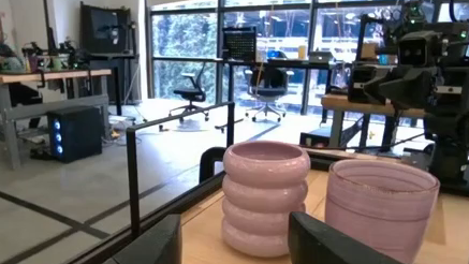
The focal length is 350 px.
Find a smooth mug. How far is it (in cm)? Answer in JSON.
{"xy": [381, 207], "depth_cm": 27.3}
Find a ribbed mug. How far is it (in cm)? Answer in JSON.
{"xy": [265, 195], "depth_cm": 33.0}
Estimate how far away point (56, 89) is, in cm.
323.0
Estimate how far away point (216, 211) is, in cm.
46.3
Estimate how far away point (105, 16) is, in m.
3.582
